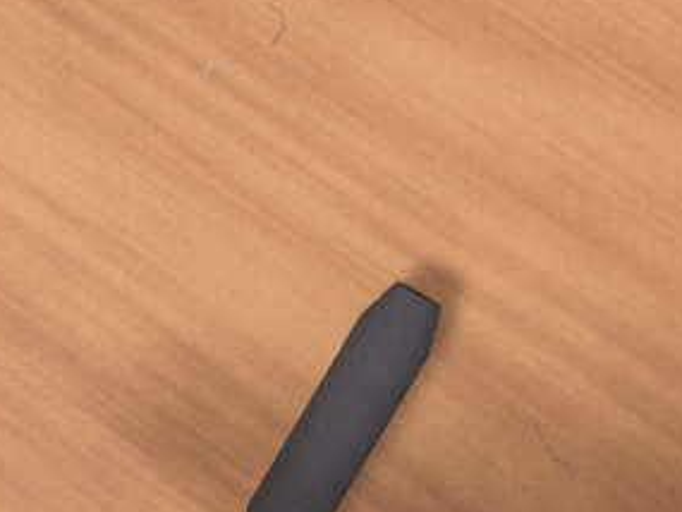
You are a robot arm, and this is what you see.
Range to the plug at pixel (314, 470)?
15.6 centimeters.
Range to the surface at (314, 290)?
16.7 centimeters.
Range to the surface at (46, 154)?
16.8 centimeters.
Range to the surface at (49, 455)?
17.2 centimeters.
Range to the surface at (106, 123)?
16.7 centimeters.
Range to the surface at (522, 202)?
16.3 centimeters.
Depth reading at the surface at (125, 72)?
16.6 centimeters.
